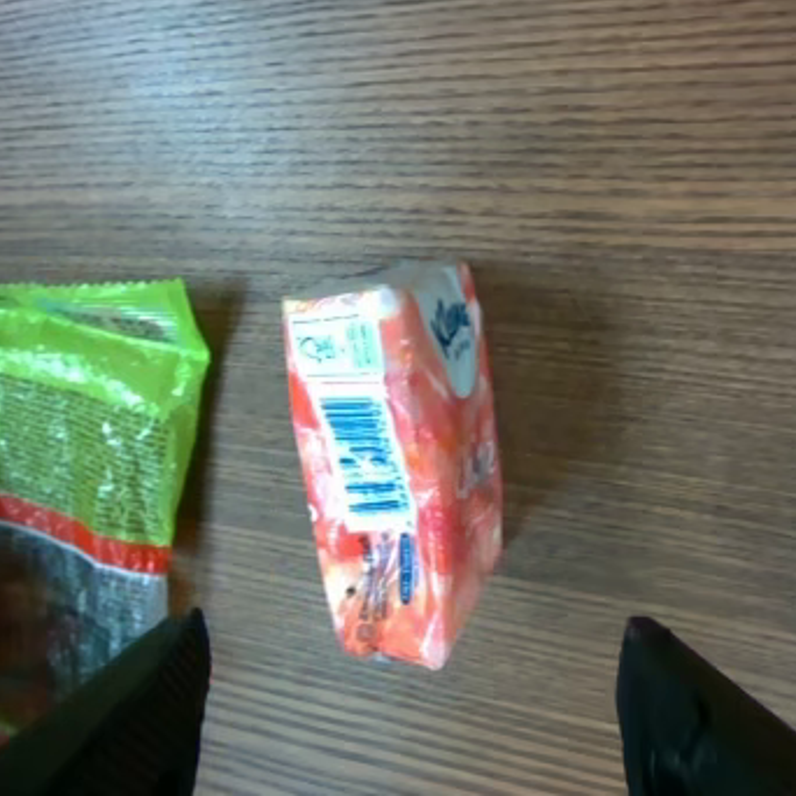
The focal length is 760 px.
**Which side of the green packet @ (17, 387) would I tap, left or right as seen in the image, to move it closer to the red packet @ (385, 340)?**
Left.

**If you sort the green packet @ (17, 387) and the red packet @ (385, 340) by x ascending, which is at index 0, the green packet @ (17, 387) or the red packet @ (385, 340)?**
The green packet.

